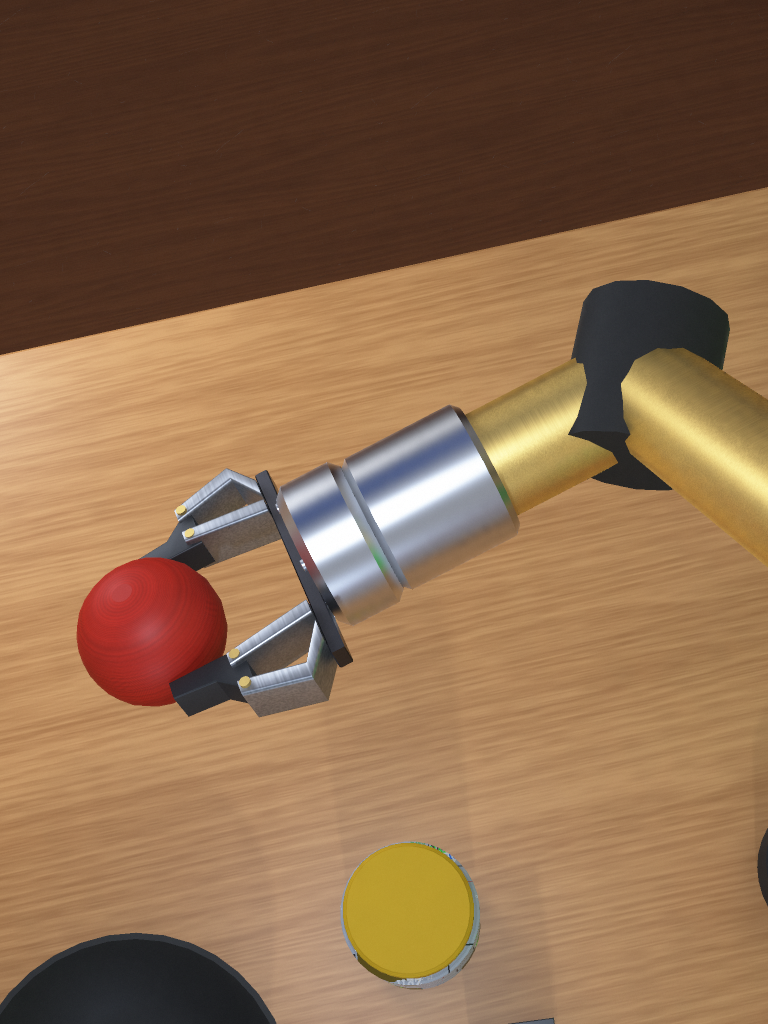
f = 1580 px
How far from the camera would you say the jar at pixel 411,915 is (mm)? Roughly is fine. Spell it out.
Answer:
seven hundred thirty-two millimetres
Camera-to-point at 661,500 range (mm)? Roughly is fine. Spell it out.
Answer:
eight hundred eighty-eight millimetres
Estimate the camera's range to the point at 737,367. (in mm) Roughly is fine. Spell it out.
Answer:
nine hundred ten millimetres
